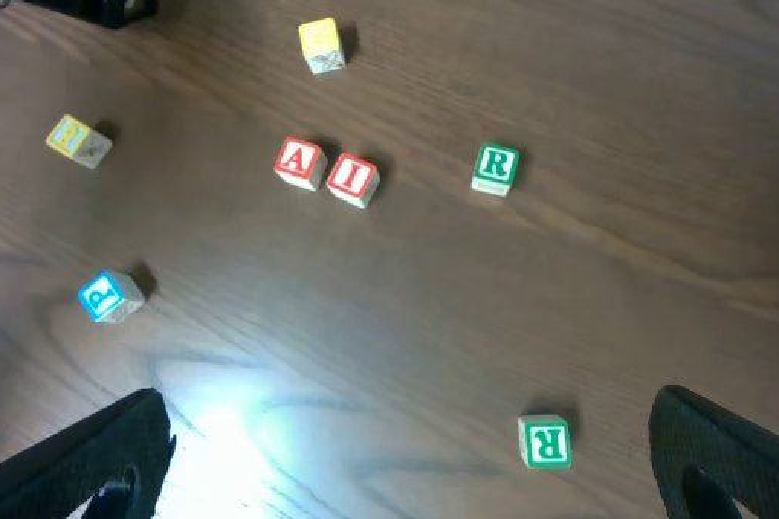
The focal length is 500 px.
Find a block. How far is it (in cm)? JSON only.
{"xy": [112, 298], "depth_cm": 38.4}
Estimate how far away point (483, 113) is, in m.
0.419
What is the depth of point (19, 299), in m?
0.423
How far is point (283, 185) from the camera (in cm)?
42.2
